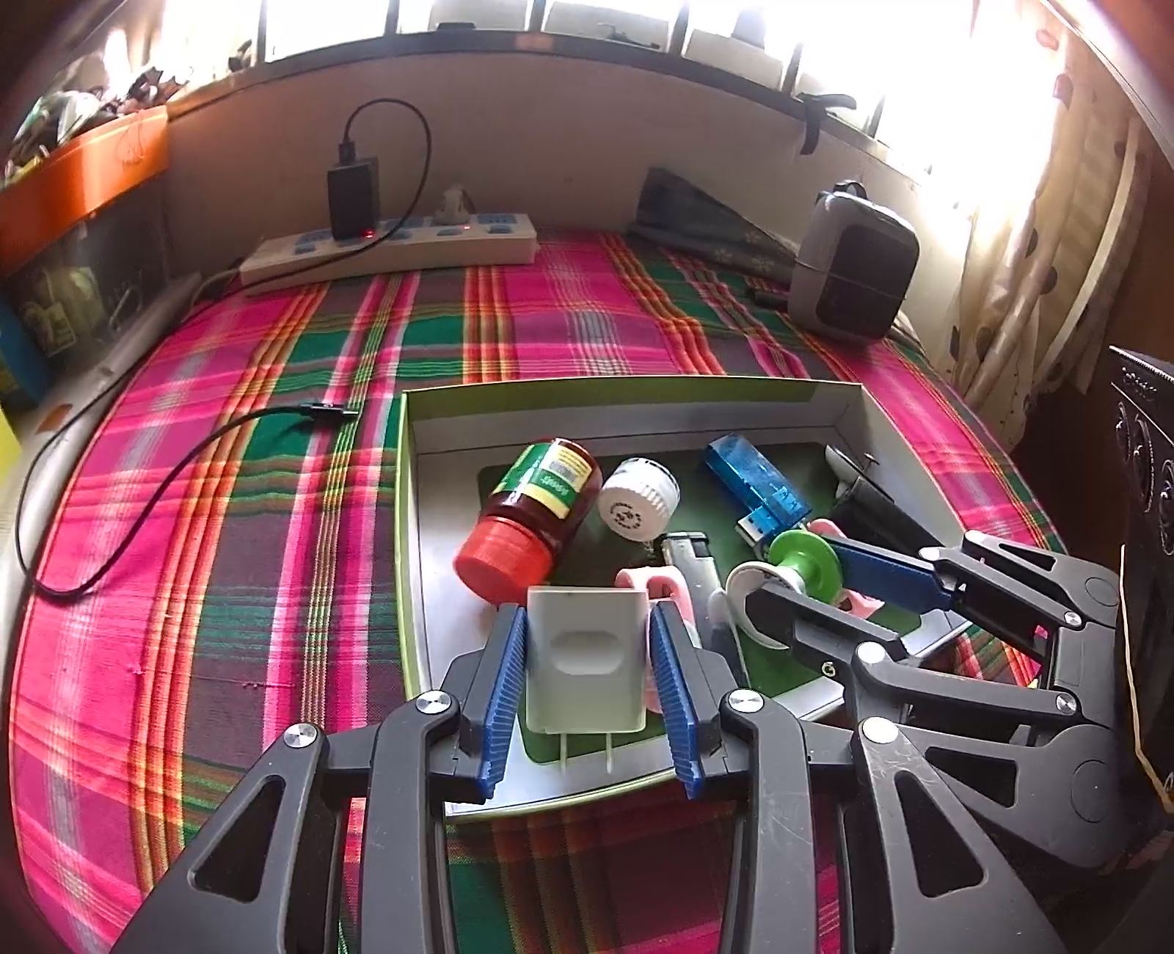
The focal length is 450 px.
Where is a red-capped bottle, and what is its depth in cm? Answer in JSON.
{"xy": [532, 517], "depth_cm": 13.7}
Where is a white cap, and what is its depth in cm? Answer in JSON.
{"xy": [637, 500], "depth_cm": 15.7}
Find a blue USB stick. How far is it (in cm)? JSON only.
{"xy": [756, 488], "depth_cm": 18.2}
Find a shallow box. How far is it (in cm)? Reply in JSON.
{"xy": [624, 392], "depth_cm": 18.8}
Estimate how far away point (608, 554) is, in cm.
16.8
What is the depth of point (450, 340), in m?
0.244
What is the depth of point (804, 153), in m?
0.350
